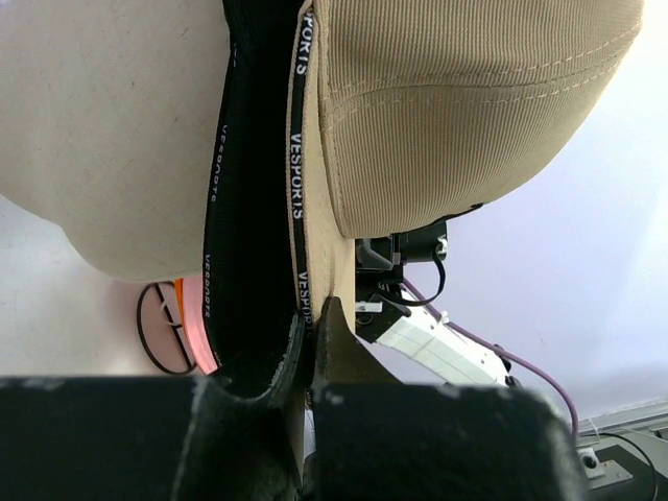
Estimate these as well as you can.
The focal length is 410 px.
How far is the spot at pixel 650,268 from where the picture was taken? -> 80.8 cm.
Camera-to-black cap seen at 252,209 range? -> 12.7 cm.
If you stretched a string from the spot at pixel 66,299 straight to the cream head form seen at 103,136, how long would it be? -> 35.8 cm.
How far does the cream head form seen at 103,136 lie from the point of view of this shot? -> 15.5 cm.
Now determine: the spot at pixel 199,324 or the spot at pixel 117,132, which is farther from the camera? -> The spot at pixel 199,324.
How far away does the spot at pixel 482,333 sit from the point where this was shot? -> 88.6 cm.
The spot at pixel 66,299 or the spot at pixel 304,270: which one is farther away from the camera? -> The spot at pixel 66,299.
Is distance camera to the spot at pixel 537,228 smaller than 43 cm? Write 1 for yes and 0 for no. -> 0
